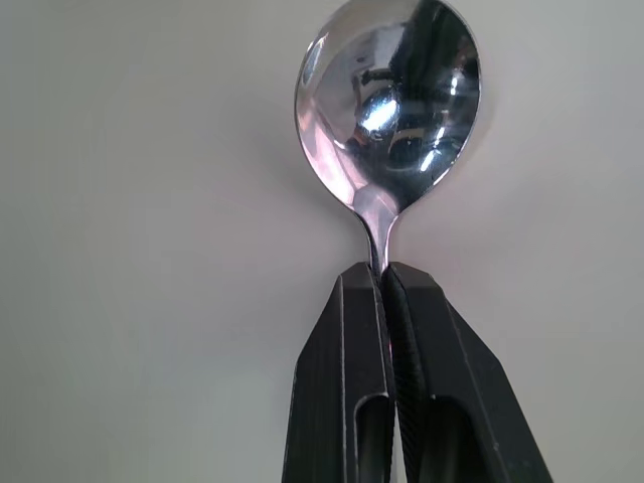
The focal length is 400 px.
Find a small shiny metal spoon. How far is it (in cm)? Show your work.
Location: (387, 95)
Endpoints: (301, 69), (451, 166)
Span in pixels = sqrt((451 - 301)^2 + (166 - 69)^2) = 179 px
Real span ≈ 4.3 cm
Distance = focal length * real span / span in pixels = 400 * 4.3 / 179 = 9.6 cm
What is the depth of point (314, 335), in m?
0.067
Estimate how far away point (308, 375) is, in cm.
6.1
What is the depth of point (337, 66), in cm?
9.5
